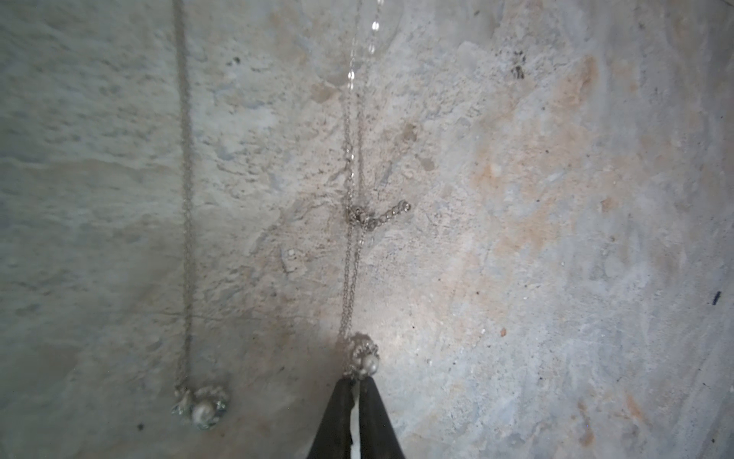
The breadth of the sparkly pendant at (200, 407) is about 1.4 centimetres.
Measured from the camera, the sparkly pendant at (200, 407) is 7.9 centimetres away.
